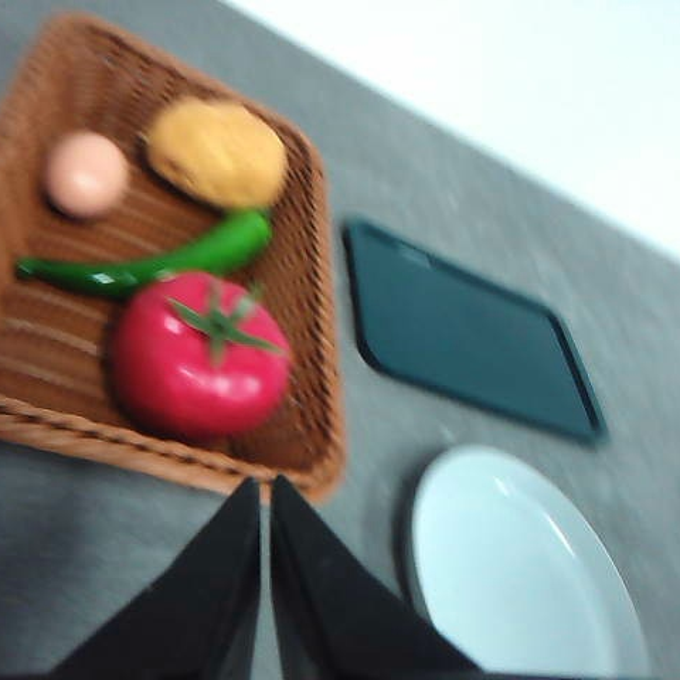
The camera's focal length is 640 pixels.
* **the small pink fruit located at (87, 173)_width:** 4.4cm
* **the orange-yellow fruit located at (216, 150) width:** 6.3cm
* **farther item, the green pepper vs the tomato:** the green pepper
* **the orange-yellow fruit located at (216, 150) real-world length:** 9.2cm
